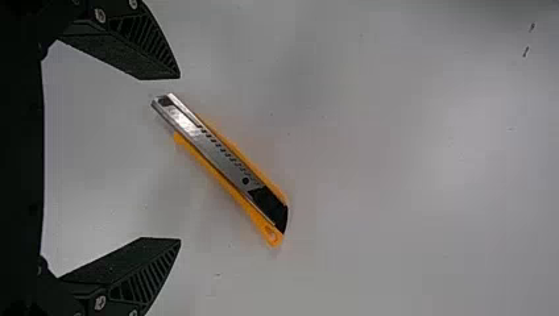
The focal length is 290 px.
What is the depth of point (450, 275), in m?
0.270
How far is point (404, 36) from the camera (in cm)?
30.6
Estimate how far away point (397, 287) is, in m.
0.258
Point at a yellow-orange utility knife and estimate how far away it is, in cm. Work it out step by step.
Location: (261, 199)
Edges: (164, 95), (285, 229)
Span in pixels = √((285 - 164)² + (229 - 95)²) = 181 px
Real span ≈ 14.8 cm
Distance from the camera = focal length · real span / span in pixels = 290 · 14.8 / 181 = 23.7 cm
